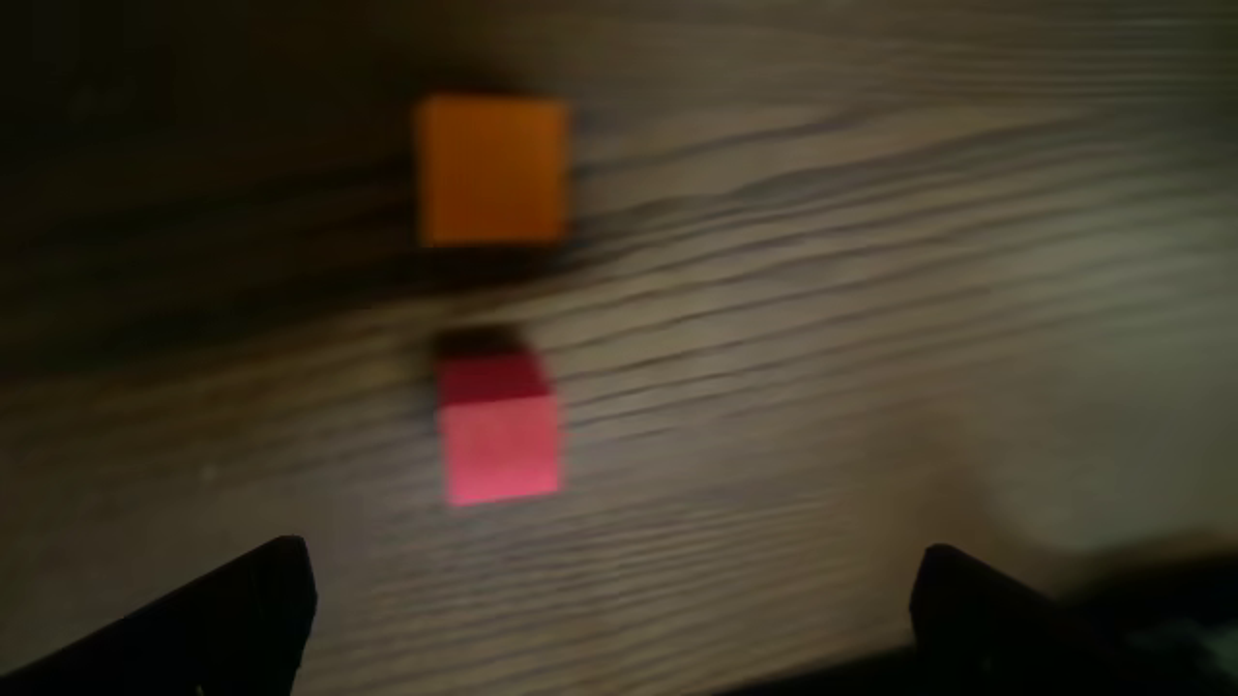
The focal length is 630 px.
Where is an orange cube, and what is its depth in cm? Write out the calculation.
Pixel: (492, 138)
Edge pixels: (490, 97), (490, 244)
Span in pixels = 244 - 97 = 147 px
Real span ≈ 2.7 cm
Distance = focal length · real span / span in pixels = 630 · 2.7 / 147 = 11.6 cm
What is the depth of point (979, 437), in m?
0.219
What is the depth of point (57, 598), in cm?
15.0
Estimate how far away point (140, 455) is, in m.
0.144
